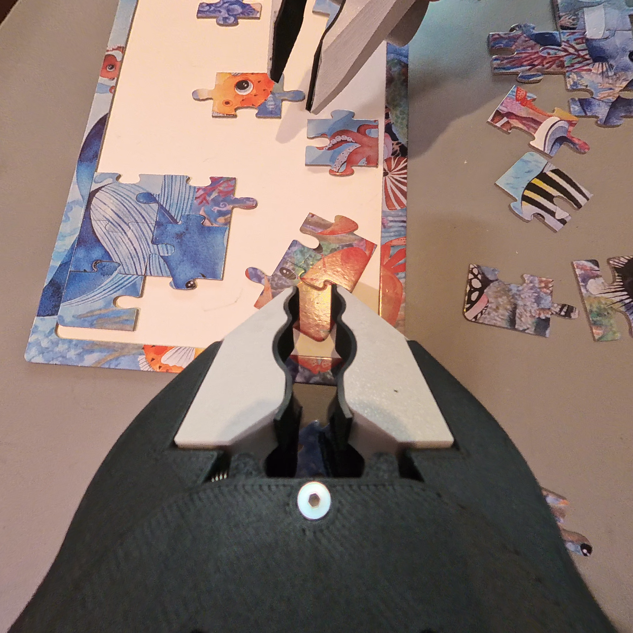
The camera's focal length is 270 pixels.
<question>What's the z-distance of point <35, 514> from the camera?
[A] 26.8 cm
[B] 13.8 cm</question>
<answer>B</answer>
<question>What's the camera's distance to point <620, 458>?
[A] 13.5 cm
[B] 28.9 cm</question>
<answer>A</answer>
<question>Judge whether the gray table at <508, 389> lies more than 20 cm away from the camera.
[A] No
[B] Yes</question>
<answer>A</answer>
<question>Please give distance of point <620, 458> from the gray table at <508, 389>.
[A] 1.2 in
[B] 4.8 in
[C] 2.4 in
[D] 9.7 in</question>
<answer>C</answer>
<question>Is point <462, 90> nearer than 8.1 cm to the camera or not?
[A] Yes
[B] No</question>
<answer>B</answer>
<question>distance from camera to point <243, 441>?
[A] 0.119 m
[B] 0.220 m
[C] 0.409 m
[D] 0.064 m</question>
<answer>D</answer>
